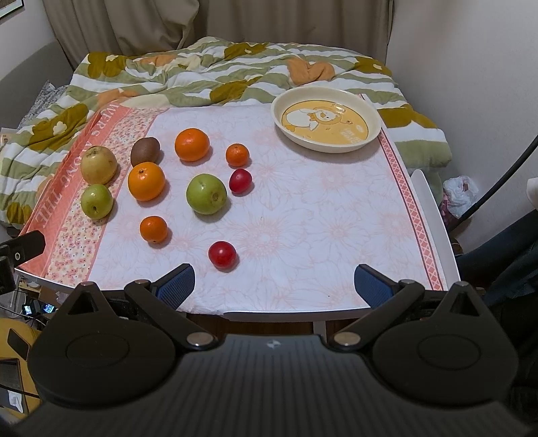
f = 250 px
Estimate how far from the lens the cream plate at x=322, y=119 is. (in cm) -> 45.3 centimetres.
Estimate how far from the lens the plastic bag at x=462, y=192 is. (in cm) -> 68.4 centimetres.
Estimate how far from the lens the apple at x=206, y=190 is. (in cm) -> 30.4 centimetres.
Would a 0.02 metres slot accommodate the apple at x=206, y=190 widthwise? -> No.
